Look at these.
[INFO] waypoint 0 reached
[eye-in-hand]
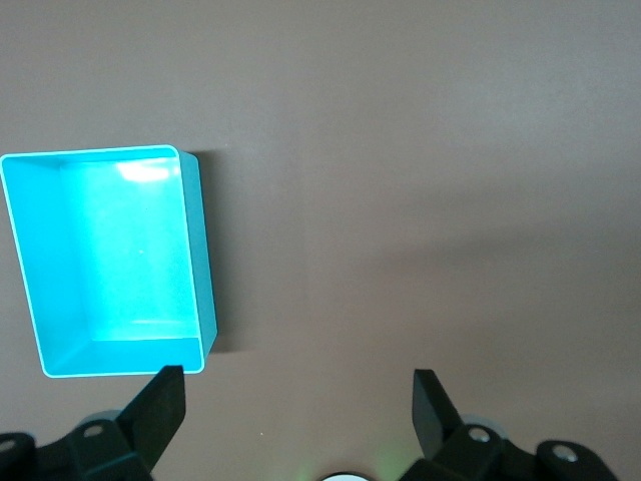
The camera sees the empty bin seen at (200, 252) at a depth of 58 centimetres.
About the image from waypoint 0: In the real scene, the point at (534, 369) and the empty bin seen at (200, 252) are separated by 58 centimetres, point to point.
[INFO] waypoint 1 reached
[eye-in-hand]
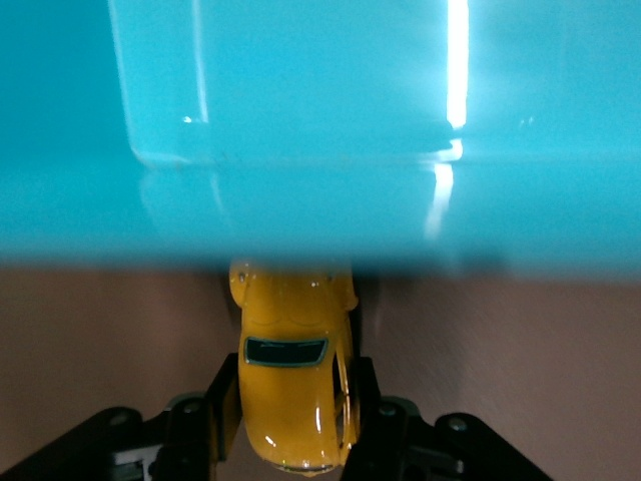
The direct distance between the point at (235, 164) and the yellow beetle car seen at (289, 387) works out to 9 centimetres.
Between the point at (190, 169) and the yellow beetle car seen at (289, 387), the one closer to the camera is the yellow beetle car seen at (289, 387).
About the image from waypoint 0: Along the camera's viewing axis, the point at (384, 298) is 63 centimetres out.
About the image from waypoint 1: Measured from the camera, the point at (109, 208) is 16 centimetres away.
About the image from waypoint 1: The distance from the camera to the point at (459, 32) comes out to 14 centimetres.
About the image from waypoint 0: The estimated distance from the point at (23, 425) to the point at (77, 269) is 32 centimetres.
